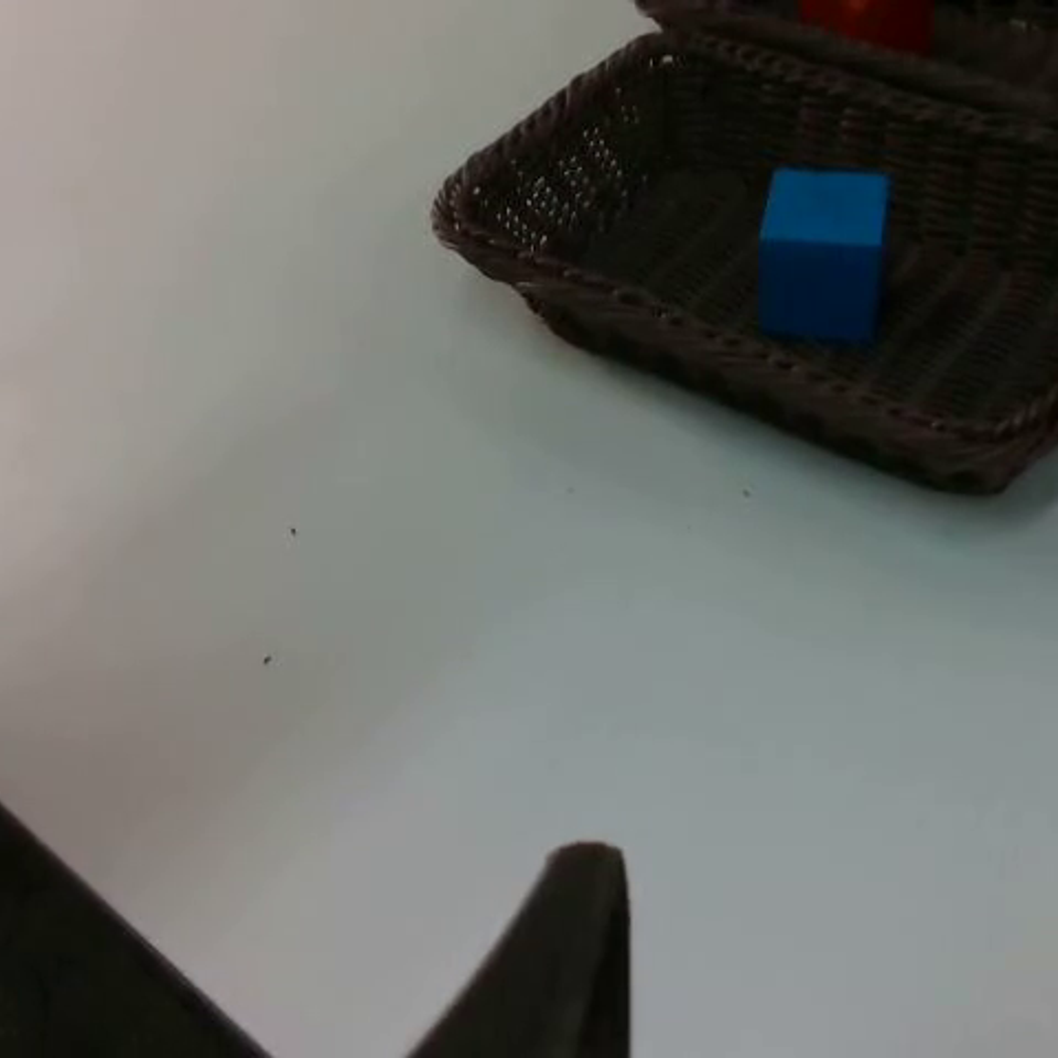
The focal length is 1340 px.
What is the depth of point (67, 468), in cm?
57.3
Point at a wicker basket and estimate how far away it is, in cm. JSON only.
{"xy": [1043, 243], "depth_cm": 59.0}
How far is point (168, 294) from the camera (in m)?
0.65
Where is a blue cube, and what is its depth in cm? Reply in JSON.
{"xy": [823, 230], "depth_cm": 54.3}
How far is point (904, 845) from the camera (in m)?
0.43
